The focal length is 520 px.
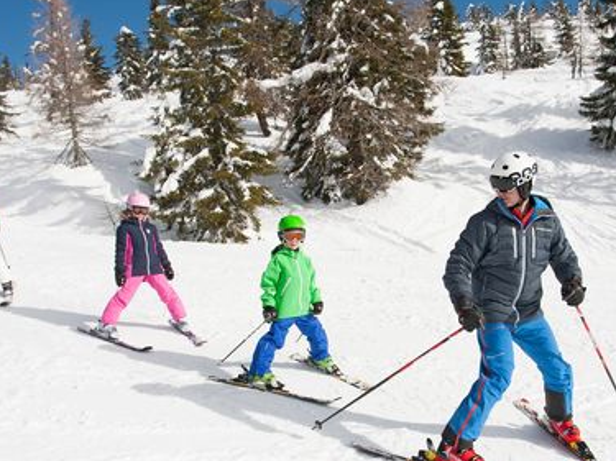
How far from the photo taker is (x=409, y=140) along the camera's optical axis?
2323 cm

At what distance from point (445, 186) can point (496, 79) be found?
100 feet

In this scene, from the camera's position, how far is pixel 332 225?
19.3m

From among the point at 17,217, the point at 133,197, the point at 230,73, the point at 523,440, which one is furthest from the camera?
the point at 17,217

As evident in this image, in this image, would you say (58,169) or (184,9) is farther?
(58,169)

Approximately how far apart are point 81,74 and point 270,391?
25170 mm

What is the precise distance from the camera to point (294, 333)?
299 inches

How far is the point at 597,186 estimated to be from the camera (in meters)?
24.2

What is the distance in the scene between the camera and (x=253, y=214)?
1782 cm

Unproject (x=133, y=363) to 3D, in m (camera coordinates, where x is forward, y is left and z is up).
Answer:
(5.98, 2.06, -1.57)

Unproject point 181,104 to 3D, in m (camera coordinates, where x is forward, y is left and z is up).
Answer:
(17.38, 4.30, 4.27)

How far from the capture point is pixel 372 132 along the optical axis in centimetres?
1943

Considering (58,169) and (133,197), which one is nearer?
(133,197)

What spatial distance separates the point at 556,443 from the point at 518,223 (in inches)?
76.4

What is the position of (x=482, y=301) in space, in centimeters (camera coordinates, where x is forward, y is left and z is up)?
(411, -129, -53)

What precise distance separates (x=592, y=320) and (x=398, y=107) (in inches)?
514

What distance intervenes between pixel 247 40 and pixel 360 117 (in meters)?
5.04

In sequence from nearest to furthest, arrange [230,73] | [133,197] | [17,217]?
1. [133,197]
2. [230,73]
3. [17,217]

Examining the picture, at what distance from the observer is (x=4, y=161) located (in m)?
29.3

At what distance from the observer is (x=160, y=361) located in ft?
20.1

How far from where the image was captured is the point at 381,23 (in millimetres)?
19753

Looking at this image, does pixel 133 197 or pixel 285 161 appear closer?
pixel 133 197

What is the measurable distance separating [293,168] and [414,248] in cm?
650
